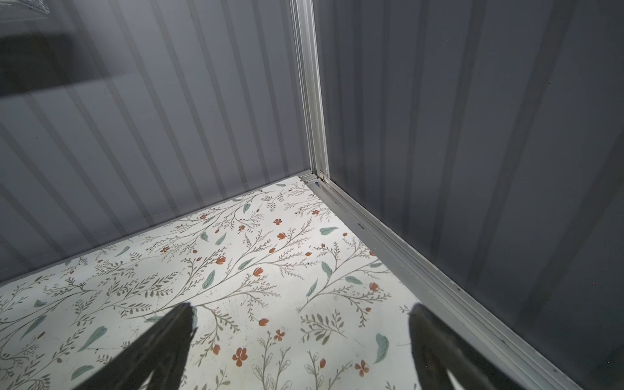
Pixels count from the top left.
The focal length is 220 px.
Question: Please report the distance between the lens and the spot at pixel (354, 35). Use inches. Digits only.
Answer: 13.8

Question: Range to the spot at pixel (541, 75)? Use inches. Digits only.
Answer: 6.8

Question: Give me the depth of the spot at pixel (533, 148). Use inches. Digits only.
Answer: 7.5

